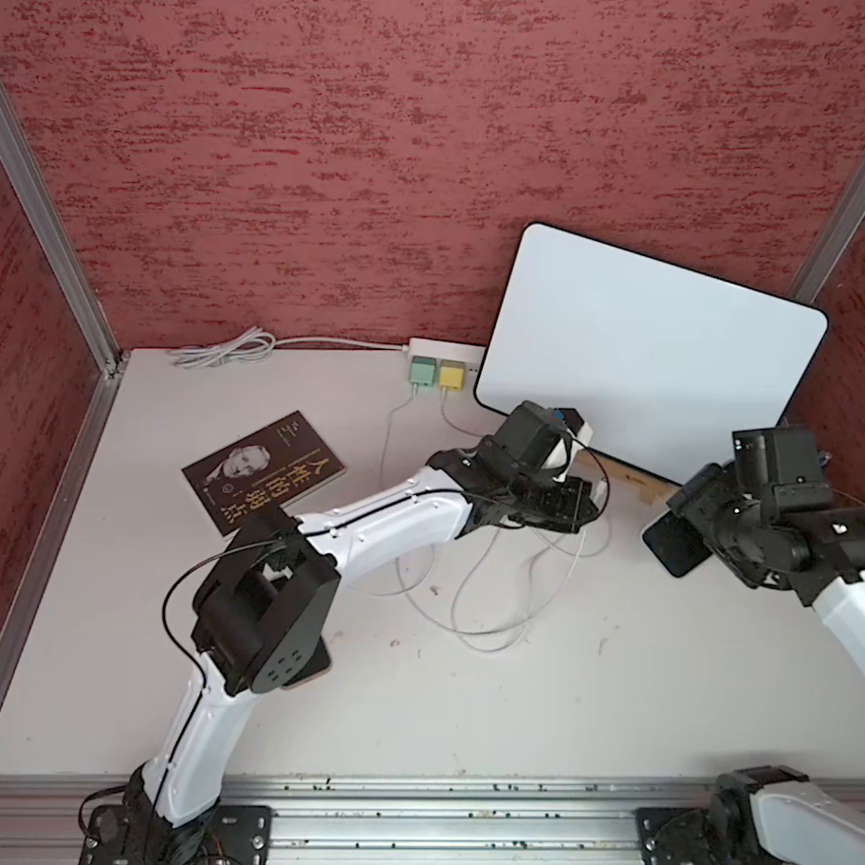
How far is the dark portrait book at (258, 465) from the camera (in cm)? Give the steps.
Edge pixels: (197, 495), (319, 435)
Physical size: about 20.8 cm
Size in the image = sqrt((319 - 197)^2 + (495 - 435)^2) = 136 px
Focal length: about 690 px
Distance from the camera = focal length * physical size / size in the image = 690 * 20.8 / 136 = 105.5 cm
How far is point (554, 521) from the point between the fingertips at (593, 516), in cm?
10.4
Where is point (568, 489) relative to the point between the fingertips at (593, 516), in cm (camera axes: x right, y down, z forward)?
-5.1, -4.2, -8.1
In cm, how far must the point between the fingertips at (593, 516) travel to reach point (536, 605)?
15.3
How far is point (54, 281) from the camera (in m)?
1.100
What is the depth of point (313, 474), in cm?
105.4
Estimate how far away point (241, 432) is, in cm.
110.7
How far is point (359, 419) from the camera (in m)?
1.136
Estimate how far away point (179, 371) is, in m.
1.203
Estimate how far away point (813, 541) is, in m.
0.522
